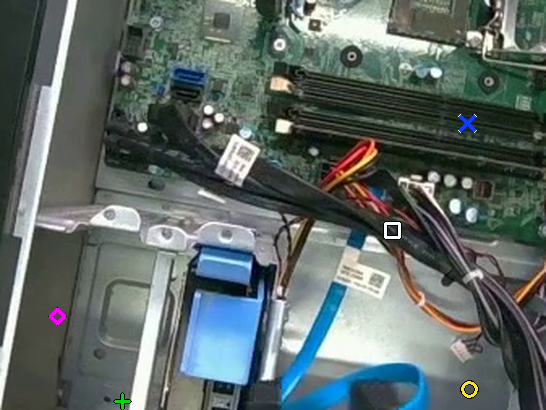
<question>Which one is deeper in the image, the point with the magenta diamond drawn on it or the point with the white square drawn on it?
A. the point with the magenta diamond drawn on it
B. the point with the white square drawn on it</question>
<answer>A</answer>
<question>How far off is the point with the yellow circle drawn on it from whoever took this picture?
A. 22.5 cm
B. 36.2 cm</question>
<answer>B</answer>
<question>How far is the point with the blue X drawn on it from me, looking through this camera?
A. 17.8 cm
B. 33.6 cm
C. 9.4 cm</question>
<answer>B</answer>
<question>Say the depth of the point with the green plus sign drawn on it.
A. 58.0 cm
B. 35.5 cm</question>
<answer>B</answer>
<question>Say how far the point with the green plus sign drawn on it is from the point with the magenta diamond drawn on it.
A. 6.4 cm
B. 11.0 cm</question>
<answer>A</answer>
